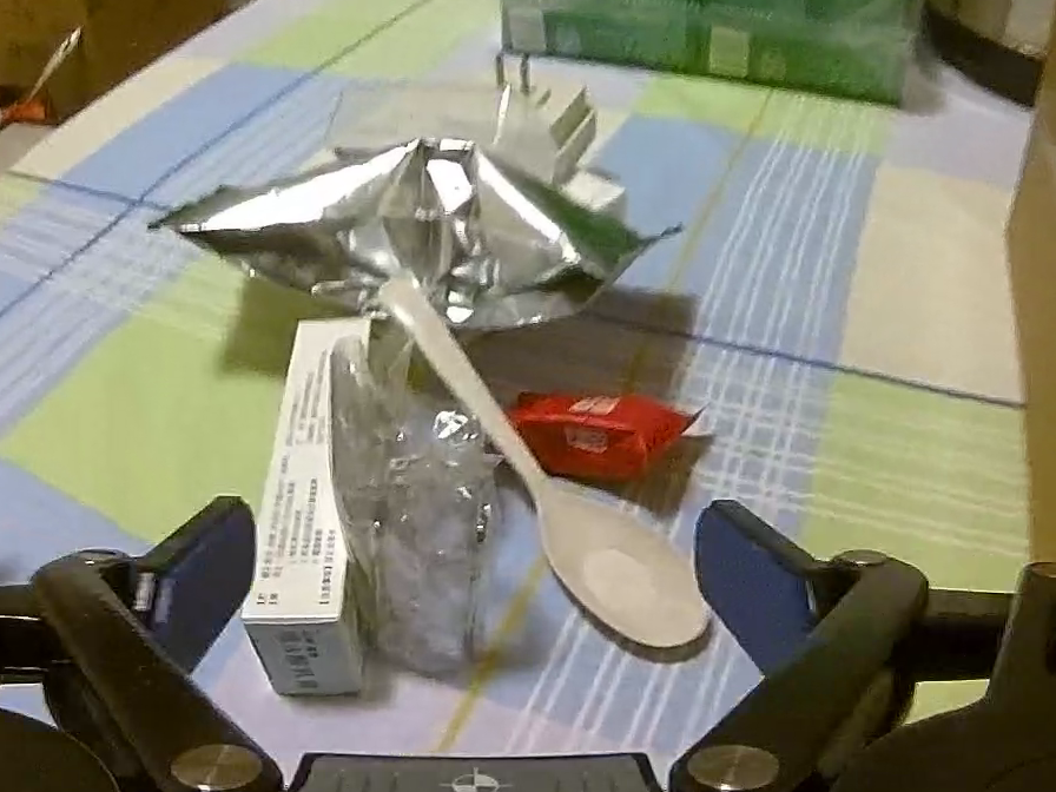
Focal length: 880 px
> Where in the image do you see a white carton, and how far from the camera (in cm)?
x=312, y=526, 23.2 centimetres
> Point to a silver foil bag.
x=430, y=243
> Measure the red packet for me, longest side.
5.1 centimetres
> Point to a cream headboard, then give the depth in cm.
cream headboard not found
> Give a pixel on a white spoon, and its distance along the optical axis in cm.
x=572, y=526, 27.2 centimetres
